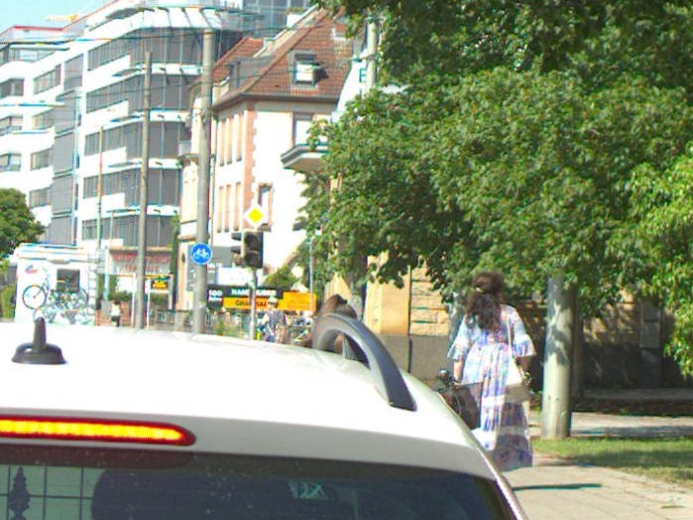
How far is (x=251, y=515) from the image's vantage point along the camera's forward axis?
3.96 meters

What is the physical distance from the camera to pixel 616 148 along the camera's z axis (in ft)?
128

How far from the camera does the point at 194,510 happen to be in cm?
379

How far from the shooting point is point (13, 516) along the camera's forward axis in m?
3.92

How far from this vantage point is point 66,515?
3.91 meters

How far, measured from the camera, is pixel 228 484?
3.90 meters

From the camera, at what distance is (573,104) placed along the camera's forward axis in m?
38.9

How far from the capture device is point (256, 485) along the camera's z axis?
3.92 metres

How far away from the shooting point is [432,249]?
175 feet
